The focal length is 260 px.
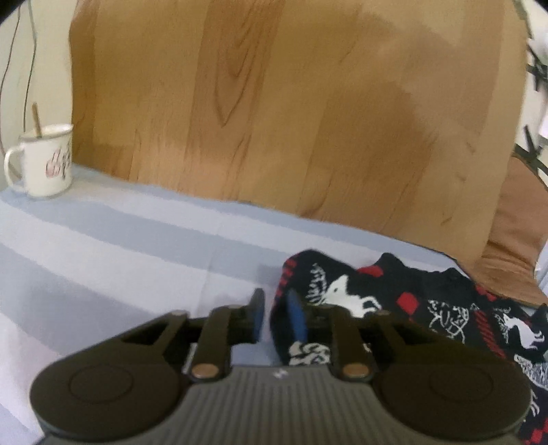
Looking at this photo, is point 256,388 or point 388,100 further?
point 388,100

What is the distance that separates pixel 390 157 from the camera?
1.071 feet

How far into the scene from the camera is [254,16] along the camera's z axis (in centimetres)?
22.0

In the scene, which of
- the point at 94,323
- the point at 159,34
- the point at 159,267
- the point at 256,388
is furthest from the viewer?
the point at 159,34

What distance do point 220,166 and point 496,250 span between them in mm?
531

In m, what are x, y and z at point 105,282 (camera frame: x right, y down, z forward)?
(-0.133, 0.036, 0.162)

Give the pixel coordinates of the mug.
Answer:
(45, 161)

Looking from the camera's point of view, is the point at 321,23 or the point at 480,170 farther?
the point at 480,170

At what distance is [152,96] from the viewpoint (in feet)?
0.913

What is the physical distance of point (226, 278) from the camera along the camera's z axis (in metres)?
0.209

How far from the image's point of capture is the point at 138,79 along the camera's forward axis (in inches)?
10.28

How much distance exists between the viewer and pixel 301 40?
0.797ft

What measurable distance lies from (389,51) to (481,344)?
1.159 feet

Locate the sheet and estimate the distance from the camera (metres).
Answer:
[120, 246], 0.200 metres

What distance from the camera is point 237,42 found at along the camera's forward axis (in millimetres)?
242

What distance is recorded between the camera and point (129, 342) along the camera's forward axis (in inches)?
2.82

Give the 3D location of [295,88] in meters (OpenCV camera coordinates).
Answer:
(0.020, -0.182, 0.281)

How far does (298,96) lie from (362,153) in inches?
4.56

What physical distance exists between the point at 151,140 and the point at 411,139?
366mm

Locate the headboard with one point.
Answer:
(274, 103)
